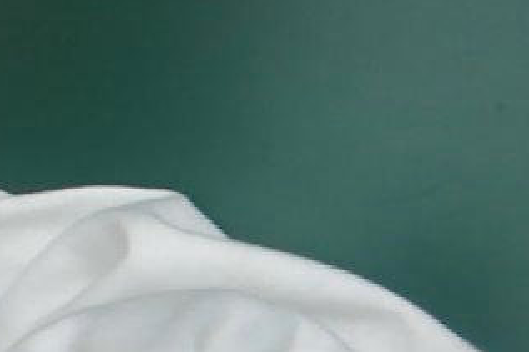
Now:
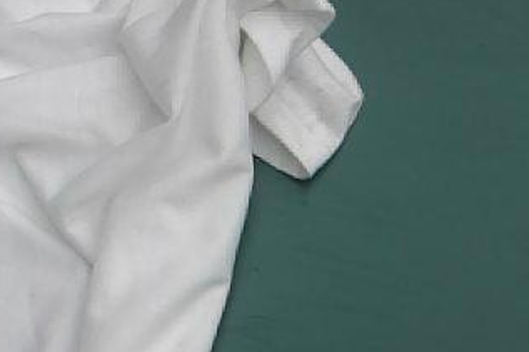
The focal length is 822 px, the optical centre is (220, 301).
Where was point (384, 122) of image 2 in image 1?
out of view
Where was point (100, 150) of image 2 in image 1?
out of view
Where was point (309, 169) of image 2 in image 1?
out of view
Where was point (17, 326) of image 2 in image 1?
out of view
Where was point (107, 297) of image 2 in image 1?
out of view
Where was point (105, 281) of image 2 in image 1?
out of view
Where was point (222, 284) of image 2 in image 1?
out of view
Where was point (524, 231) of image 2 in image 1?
out of view
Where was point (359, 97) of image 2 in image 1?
out of view
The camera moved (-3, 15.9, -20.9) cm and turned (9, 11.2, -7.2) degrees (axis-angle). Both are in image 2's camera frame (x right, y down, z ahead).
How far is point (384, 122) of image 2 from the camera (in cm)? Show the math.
Match in image 1: out of view, so can't triangulate
Depth ≈ 36.9 cm
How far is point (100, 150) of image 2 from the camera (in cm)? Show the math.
Match in image 1: out of view, so can't triangulate
Depth ≈ 36.8 cm
